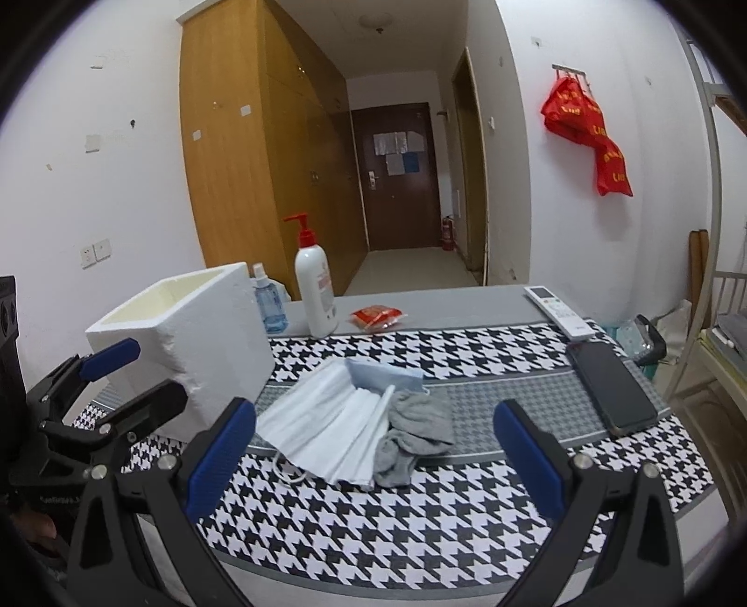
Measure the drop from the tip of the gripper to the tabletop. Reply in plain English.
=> I'd estimate 5.4 inches.
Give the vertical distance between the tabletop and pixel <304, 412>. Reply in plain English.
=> Its height is 1.6 inches.
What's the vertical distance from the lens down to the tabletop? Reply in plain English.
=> The camera is at 8.9 inches.
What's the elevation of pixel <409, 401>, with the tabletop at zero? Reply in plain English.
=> Its height is 1.4 inches.
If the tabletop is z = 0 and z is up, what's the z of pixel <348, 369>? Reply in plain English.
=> It's 1.6 inches up.
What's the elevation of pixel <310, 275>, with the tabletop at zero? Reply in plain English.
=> Its height is 4.2 inches.
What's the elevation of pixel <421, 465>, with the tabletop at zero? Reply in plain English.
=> It's 0.0 inches up.
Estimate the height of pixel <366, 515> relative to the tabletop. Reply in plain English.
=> Its height is 0.0 inches.
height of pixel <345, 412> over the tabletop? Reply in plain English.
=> Its height is 0.7 inches.
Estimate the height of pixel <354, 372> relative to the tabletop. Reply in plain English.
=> It's 1.4 inches up.
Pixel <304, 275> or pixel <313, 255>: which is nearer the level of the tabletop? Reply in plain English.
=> It's pixel <304, 275>.
